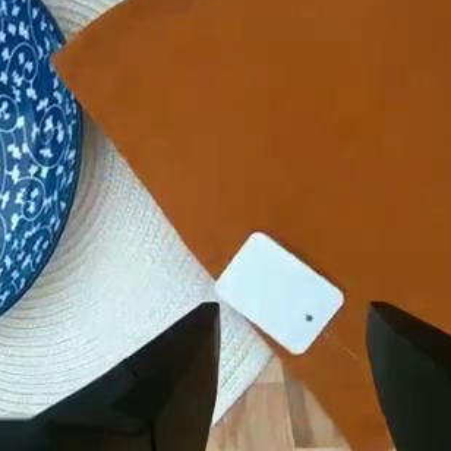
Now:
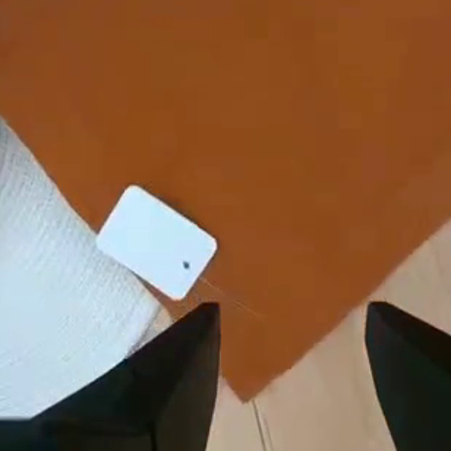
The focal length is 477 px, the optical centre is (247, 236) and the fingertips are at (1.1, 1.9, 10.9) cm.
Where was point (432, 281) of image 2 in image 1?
out of view
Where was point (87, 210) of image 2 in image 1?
[206, 255]
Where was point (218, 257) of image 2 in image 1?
[344, 311]
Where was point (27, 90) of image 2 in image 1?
[148, 126]
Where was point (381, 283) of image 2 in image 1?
out of view
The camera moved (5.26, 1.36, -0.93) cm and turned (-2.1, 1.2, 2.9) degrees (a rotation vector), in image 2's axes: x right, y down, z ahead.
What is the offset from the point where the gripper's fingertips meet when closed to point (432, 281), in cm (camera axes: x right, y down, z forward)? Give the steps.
Match in image 1: out of view, so can't triangulate
Estimated depth ≈ 19.6 cm
Right of the camera = (x − centre x) × depth / focal length = (432 − 247) × 19.6 / 477 = 7.6 cm
Down from the camera = (y − centre y) × depth / focal length = (281 − 236) × 19.6 / 477 = 1.8 cm
Offset = (right, down, depth) − fingertips = (7.6, 1.8, 19.6) − (1.1, 1.9, 10.9) = (6.5, -0.1, 8.7) cm
Between the fingers? no
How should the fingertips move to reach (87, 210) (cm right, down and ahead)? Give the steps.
Match in image 1: (206, 255)
Lens distortion: small
With the camera's turn undone = (206, 255) rotated by (2.1, -1.2, -2.9) degrees = (197, 240)
Shift in x = 197 − 87 = 110 px
Pixels from centre = 197 − 247 = -50 px
Depth = (focal length × move right − pixels from centre × move ahead) / shift = (477 × 5.26 − (-50) × (-0.93)) / 110 = (2509.02 − 46.5) / 110 = 2462.52 / 110 = 22.4 cm
Right of the camera = (x − centre x) × depth / focal length = (87 − 247) × 22.4 / 477 = -7.5 cm
Down from the camera = (y − centre y) × depth / focal length = (210 − 236) × 22.4 / 477 = -1.2 cm
Offset = (right, down, depth) − fingertips = (-7.5, -1.2, 22.4) − (1.1, 1.9, 10.9) = (-8.6, -3.1, 11.5) cm
Between the fingers? no
